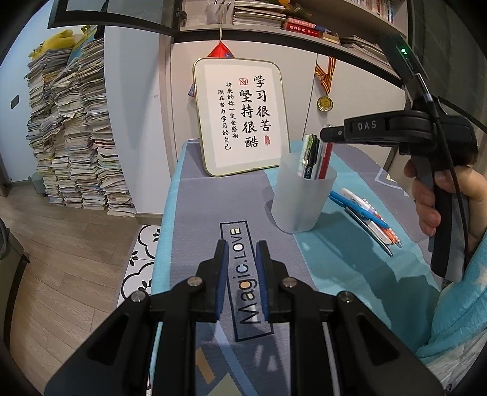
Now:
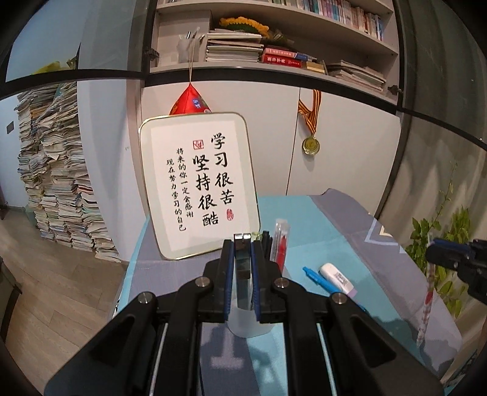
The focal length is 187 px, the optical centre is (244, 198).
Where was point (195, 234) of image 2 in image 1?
[238, 154]
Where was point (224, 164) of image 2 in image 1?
[264, 100]
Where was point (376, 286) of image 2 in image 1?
[388, 212]
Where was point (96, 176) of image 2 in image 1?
[119, 125]
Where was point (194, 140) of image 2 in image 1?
[240, 78]
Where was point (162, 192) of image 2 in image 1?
[213, 115]
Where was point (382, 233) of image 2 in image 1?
[388, 178]
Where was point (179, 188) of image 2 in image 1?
[227, 113]
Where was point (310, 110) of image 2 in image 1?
[326, 73]
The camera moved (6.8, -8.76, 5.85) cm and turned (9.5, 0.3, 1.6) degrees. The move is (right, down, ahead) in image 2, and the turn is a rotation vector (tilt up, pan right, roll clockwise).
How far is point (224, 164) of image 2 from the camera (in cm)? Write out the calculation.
Same point in image 1: (264, 100)
Lens distortion: too large to triangulate
Depth ≈ 31.9 cm
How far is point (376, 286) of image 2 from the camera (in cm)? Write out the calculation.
Same point in image 1: (388, 212)
Lens distortion: too large to triangulate
Depth ≈ 24.7 cm
